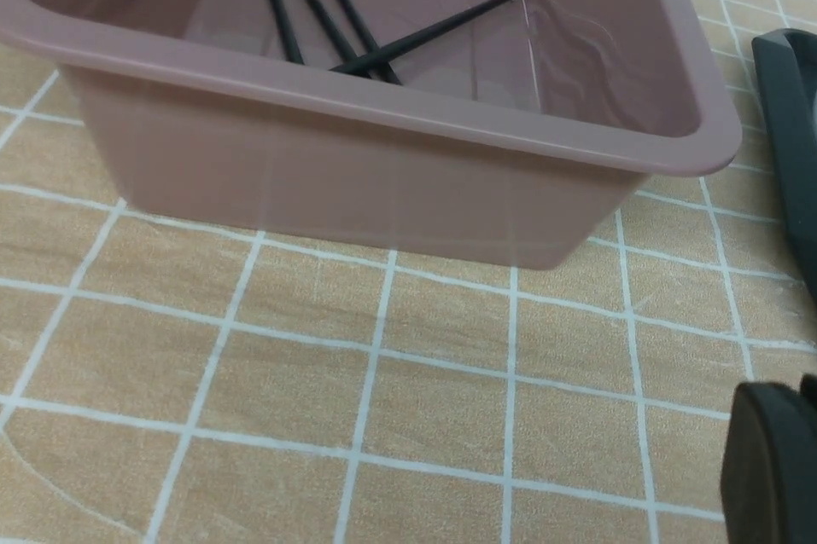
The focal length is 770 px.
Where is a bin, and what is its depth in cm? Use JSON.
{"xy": [371, 110], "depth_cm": 20.3}
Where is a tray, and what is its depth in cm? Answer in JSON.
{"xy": [798, 187], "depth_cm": 34.3}
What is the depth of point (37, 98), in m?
0.293
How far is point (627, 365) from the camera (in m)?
0.283
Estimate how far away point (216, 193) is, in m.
0.256
